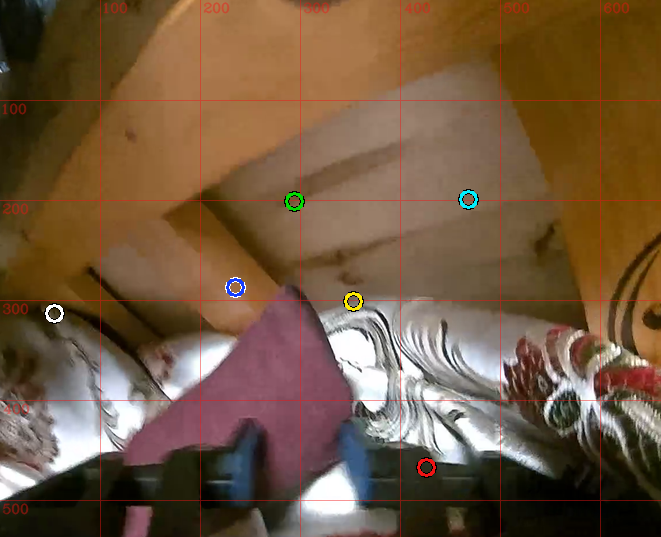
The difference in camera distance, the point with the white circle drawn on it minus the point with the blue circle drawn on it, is 159 mm.
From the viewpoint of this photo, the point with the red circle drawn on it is 83 mm away.
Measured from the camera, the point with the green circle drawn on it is 154 mm away.
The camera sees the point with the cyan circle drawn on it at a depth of 127 mm.
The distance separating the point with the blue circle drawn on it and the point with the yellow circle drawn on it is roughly 49 mm.
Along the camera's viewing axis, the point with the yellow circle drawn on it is 175 mm out.
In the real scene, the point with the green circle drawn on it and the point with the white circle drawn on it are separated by 301 mm, point to point.
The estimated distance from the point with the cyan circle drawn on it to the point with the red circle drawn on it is 80 mm.
